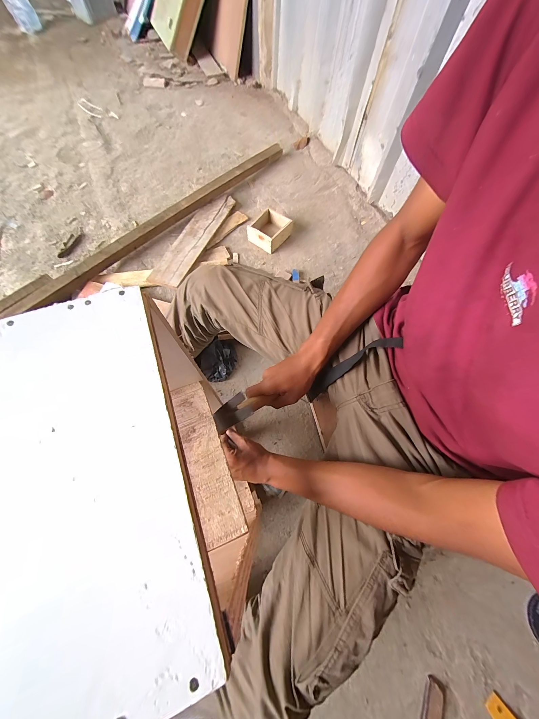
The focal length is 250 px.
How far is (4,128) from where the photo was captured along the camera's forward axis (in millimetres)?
1290

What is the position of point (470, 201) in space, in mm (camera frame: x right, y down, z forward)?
(167, -131, 207)

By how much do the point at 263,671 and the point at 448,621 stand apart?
458 millimetres

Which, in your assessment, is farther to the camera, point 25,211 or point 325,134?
point 325,134

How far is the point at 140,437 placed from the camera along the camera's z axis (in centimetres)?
14.8

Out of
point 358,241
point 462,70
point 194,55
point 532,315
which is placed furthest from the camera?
point 194,55

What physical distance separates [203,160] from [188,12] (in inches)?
40.50

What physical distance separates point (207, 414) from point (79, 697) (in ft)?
0.802

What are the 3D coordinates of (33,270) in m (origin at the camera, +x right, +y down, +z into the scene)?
(-0.882, -0.331, 0.931)

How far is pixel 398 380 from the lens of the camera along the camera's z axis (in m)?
0.350

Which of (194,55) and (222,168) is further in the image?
(194,55)

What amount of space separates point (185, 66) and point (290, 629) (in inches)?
98.62

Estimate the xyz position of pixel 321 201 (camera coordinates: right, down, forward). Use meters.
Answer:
(0.234, -0.706, 1.113)

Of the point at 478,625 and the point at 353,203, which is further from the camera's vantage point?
the point at 353,203

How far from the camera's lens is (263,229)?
38.19 inches

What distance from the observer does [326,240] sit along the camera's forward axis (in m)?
1.010

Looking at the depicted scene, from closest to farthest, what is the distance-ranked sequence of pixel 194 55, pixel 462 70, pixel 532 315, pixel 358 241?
pixel 532 315
pixel 462 70
pixel 358 241
pixel 194 55

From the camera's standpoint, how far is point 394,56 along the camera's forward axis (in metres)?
0.785

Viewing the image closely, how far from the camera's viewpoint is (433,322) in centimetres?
26.5

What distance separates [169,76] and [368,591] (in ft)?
7.993

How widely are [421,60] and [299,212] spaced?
520 millimetres

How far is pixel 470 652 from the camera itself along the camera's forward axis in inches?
19.91

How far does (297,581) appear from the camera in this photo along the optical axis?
355 mm
